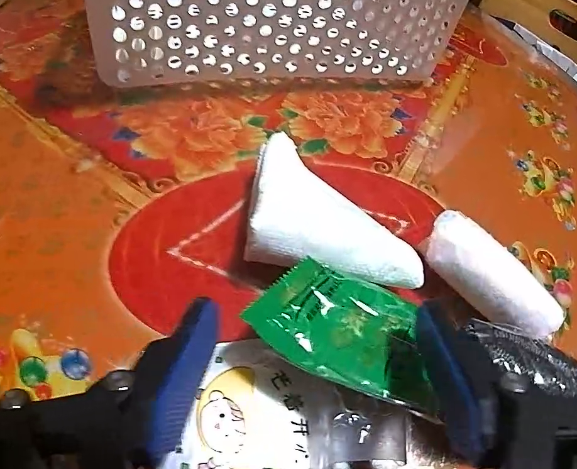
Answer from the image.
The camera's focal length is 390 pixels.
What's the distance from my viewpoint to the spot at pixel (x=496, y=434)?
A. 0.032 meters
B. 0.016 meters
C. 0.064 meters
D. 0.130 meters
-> C
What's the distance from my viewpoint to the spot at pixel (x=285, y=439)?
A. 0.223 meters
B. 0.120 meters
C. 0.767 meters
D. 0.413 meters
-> B
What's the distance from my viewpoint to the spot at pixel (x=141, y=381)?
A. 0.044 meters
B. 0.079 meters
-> B
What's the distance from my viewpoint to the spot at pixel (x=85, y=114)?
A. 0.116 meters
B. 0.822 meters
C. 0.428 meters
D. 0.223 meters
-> D
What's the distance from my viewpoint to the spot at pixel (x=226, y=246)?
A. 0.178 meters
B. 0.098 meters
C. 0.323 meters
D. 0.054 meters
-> A
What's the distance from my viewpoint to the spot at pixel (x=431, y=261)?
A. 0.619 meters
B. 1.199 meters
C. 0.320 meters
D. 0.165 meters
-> D
